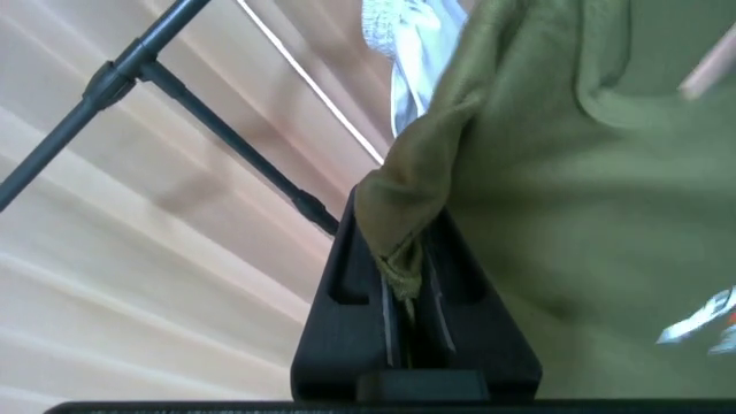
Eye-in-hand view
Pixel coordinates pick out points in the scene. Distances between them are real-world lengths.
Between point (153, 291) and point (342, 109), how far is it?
Straight line: 55.8 centimetres.
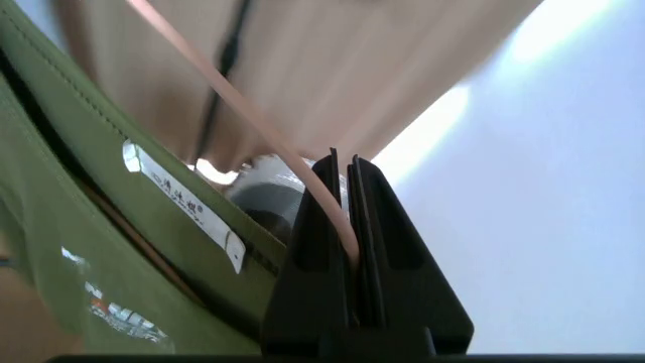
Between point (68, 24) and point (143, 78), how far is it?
Straight line: 18.7 centimetres.
